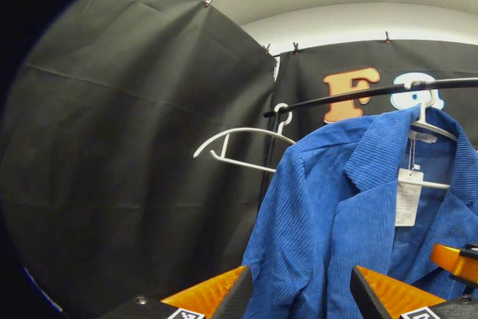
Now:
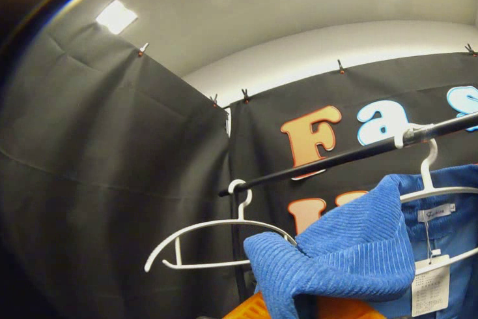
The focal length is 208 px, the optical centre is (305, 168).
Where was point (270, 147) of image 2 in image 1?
[311, 92]
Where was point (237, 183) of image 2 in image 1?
[281, 106]
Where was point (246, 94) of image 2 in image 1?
[296, 47]
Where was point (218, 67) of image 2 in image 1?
[274, 21]
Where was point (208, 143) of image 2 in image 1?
[256, 82]
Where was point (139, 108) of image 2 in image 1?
[200, 45]
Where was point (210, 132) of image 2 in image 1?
[258, 73]
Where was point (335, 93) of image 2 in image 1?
[377, 59]
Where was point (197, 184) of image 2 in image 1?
[240, 114]
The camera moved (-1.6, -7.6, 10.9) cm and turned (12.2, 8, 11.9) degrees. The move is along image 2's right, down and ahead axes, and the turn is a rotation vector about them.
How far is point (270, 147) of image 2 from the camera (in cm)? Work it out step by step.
In image 1: (311, 92)
Lens distortion: too large to triangulate
Estimated depth ≈ 88.1 cm
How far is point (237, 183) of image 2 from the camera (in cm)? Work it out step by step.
In image 1: (281, 106)
Lens distortion: too large to triangulate
Estimated depth ≈ 38.0 cm
